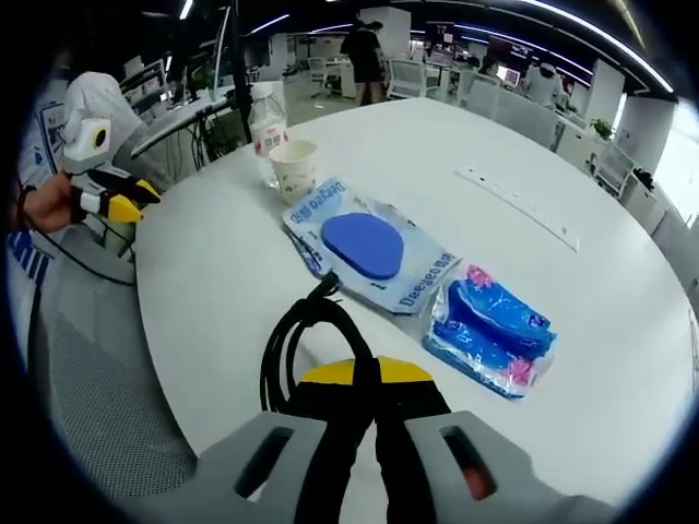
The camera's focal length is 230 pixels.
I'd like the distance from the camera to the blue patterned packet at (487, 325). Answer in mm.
Around 188mm.
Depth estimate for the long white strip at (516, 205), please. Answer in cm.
Around 34.2cm.
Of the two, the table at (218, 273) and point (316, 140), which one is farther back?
Point (316, 140).
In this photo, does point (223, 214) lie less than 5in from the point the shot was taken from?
No.
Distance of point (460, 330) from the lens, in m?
Around 0.201m.
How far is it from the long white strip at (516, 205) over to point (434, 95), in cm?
Around 283.3cm.
